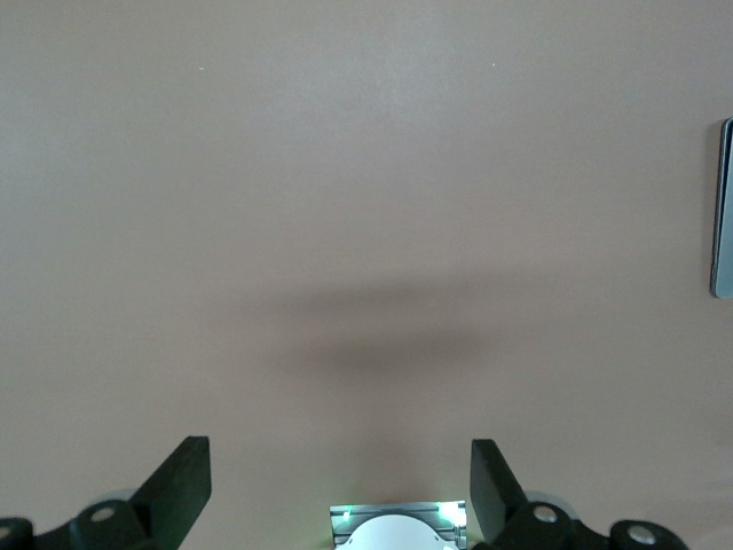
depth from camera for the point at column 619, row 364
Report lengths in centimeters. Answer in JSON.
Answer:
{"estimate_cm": 56.5}
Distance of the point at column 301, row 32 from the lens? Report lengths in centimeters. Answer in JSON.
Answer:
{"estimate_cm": 48.7}
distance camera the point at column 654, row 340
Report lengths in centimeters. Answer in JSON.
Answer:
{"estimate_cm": 55.6}
